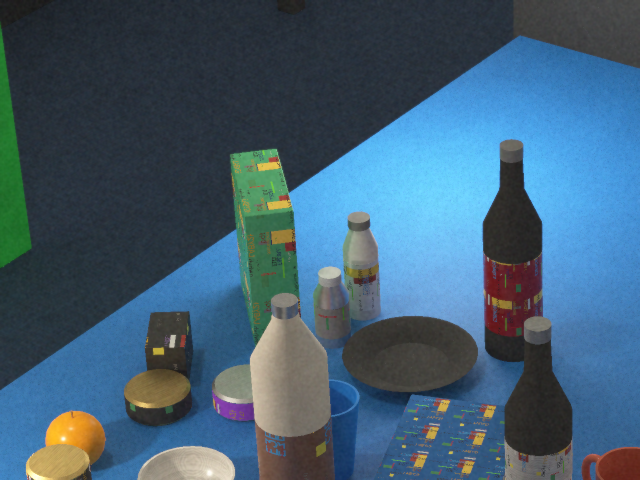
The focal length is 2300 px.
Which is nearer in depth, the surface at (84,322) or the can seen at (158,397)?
The can seen at (158,397) is nearer the lens.

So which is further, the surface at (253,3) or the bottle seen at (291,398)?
That would be the surface at (253,3).

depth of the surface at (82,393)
Depth: 2.97 metres.

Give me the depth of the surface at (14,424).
About 2.92 metres.

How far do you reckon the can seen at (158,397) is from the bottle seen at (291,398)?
Best guess: 0.36 metres.

